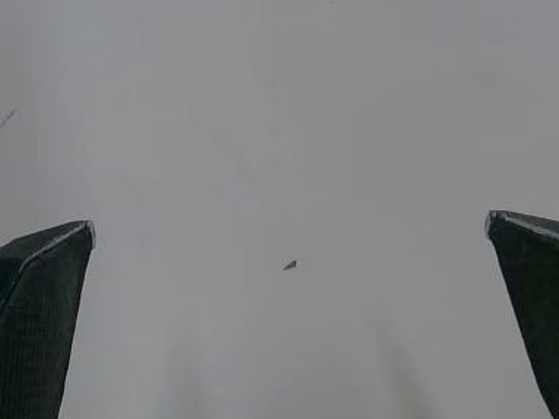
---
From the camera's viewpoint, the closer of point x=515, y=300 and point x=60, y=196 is point x=515, y=300.
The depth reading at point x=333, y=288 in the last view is 25 cm.
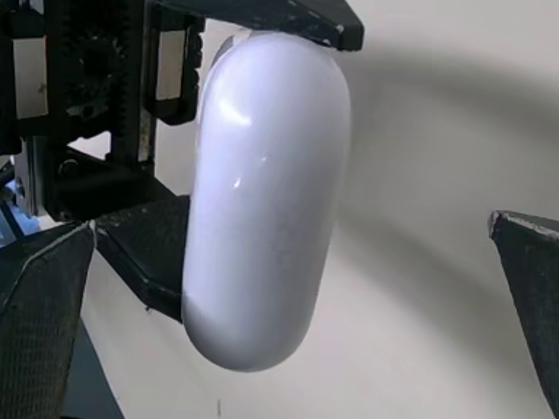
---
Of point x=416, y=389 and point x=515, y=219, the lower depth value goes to point x=515, y=219.
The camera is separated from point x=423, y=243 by 20 cm.
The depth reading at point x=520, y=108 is 19 cm.
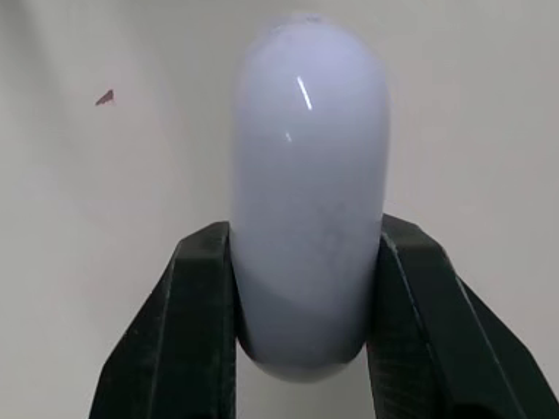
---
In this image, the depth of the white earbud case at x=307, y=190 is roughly 7 cm.
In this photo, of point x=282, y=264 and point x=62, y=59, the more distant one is point x=62, y=59.
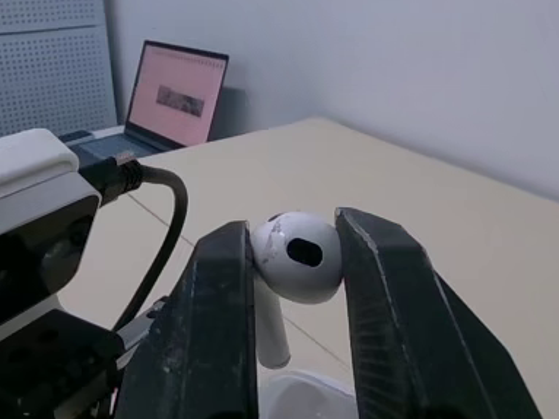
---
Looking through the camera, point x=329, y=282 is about 10 cm away.
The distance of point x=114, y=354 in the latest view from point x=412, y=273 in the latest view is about 12 cm.
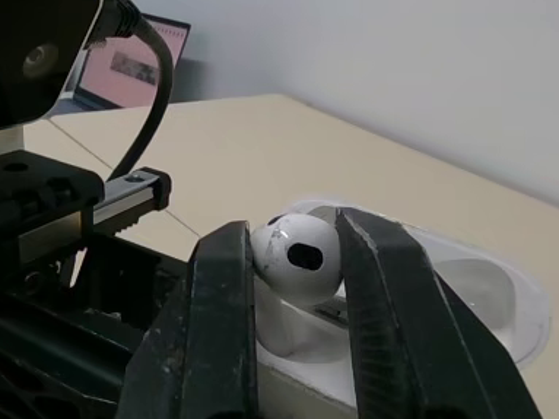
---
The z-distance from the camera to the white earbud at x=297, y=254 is 9 cm.
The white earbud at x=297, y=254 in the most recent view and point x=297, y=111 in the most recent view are 73 cm apart.
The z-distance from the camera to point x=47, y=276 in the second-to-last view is 16 cm.
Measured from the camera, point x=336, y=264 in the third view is 7 cm away.
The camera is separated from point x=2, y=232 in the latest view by 12 cm.
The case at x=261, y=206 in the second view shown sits 8 cm from the camera.
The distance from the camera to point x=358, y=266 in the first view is 25 cm.
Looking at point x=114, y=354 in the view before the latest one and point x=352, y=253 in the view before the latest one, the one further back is point x=114, y=354 in the view before the latest one.
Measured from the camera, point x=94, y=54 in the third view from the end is 18 cm away.
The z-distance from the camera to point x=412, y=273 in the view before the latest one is 8 cm.
